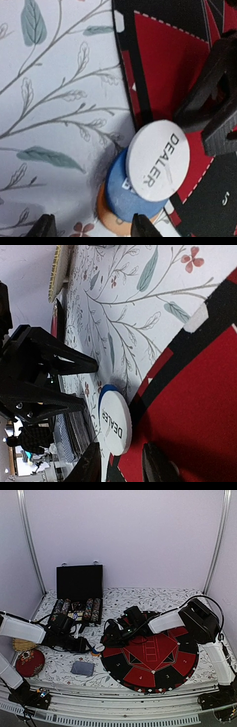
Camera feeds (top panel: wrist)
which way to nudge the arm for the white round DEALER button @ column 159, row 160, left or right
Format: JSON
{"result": "right"}

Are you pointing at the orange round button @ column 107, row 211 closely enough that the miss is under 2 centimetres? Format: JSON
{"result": true}

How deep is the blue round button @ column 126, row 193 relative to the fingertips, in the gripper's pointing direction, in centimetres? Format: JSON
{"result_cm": 1.6}

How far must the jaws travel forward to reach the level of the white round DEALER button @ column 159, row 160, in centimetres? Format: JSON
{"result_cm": 2.7}

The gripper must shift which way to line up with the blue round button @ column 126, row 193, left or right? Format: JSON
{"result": "right"}

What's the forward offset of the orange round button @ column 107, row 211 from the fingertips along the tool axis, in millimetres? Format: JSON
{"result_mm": 12}

